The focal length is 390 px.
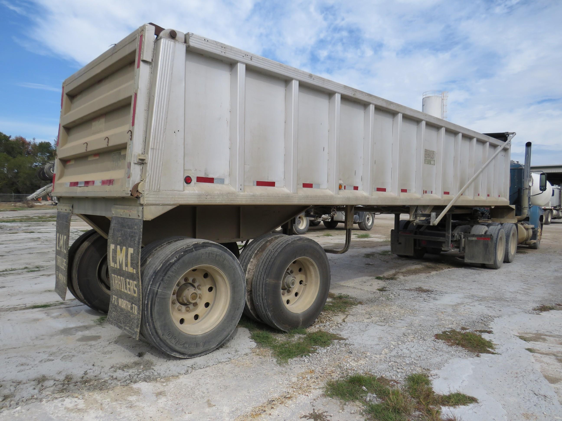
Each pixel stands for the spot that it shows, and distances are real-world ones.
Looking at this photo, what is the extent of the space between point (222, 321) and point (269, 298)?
0.60 meters

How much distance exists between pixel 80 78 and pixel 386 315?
4.96 meters

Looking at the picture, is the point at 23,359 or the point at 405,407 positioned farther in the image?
the point at 23,359

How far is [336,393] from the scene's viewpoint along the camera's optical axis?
309cm

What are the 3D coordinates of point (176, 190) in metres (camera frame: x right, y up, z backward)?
(-0.97, 0.19, -3.59)

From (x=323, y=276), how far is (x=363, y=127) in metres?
2.36

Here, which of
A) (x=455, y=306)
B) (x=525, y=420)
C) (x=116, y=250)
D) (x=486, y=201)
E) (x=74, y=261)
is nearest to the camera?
(x=525, y=420)

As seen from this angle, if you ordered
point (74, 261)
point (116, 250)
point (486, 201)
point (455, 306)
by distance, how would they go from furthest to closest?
point (486, 201), point (455, 306), point (74, 261), point (116, 250)

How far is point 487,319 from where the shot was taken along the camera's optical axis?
17.1ft

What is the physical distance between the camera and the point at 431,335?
4492 mm

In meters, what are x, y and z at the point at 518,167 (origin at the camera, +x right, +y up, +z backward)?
(7.07, 1.30, -11.48)

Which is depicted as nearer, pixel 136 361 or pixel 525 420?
pixel 525 420

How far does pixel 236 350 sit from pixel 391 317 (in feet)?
7.59

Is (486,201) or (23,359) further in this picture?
(486,201)

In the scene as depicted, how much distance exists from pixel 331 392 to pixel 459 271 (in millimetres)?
6827

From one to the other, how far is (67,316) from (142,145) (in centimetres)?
291

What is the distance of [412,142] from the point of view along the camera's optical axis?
6.86 m

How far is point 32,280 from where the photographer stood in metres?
7.06

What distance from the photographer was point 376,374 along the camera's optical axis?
136 inches

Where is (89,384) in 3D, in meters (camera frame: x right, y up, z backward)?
(-1.59, -1.45, -3.20)

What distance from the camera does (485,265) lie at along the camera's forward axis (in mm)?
9492

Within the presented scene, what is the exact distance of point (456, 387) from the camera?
3244 mm

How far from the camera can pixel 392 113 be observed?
6.40 metres
